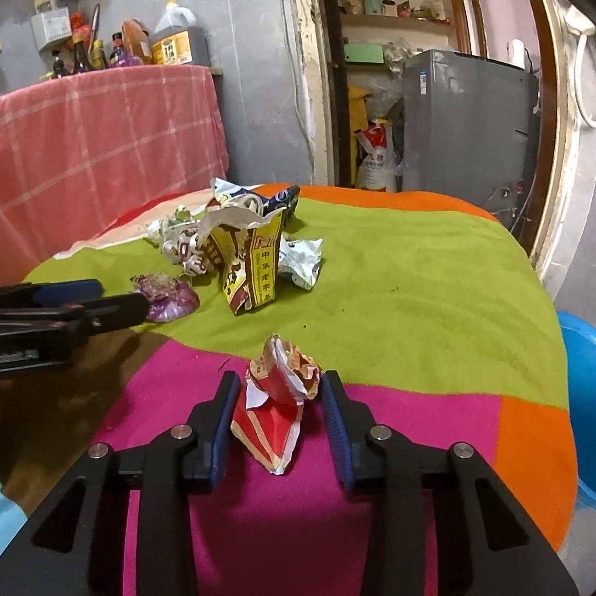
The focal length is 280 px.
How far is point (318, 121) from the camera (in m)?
0.57
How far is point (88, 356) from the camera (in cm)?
14.3
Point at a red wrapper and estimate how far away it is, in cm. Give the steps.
Pixel: (273, 413)
Edges: (244, 392), (302, 415)
Size in the image = √((302 − 244)² + (415 − 392)²) = 62 px
Actual size ≈ 2.4 cm
Distance = focal length × actual size ÷ size in the image = 280 × 2.4 ÷ 62 = 10.8 cm
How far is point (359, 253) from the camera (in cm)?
20.1
